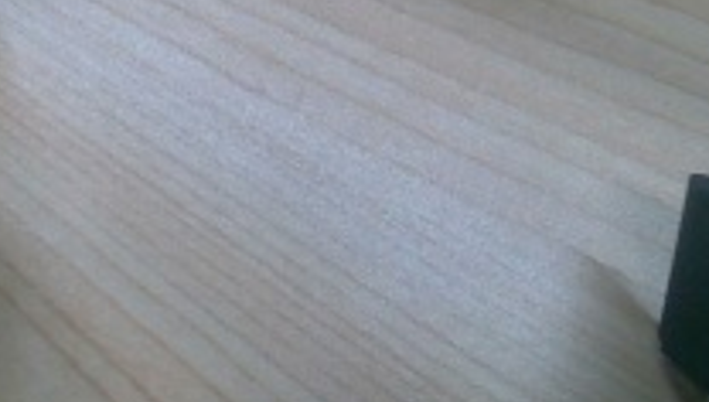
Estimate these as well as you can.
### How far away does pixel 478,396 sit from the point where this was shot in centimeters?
10.7 cm.

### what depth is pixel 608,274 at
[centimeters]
11.8 cm.

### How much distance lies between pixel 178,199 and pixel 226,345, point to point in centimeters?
2.4 cm.

